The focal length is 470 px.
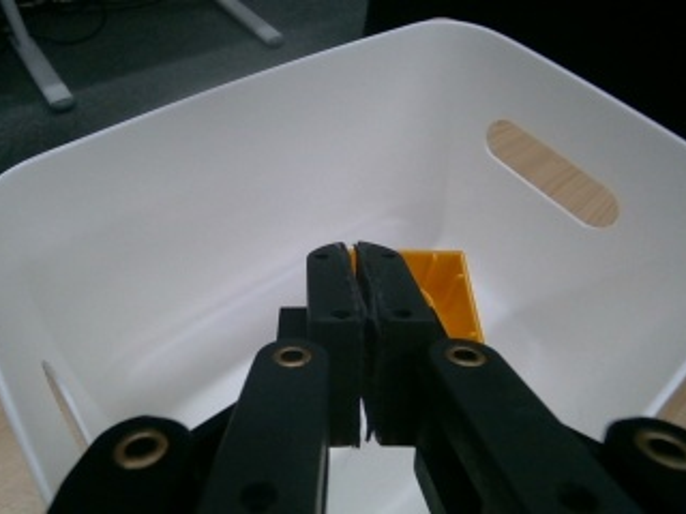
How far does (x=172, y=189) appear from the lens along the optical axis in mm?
202

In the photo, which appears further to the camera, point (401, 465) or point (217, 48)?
point (217, 48)

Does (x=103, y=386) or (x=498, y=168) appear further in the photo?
(x=498, y=168)

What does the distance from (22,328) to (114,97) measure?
4.873ft

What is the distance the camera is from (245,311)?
287 mm

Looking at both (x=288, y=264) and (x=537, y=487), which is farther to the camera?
(x=288, y=264)

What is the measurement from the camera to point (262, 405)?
0.197 feet

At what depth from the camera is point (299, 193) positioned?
0.270 m

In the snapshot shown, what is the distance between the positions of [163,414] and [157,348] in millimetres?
38

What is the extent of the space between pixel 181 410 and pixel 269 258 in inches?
4.06

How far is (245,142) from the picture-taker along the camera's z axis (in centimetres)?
21.6

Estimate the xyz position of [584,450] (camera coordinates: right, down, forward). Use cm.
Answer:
(2.7, 2.2, 5.5)

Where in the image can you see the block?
[444, 290]

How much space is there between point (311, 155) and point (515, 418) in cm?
21.3

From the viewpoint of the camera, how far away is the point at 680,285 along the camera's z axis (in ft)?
0.712

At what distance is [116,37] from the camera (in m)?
1.594

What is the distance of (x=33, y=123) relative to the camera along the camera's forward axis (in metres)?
1.280

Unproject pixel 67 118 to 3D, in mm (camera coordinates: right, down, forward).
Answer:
(-816, -410, 1309)
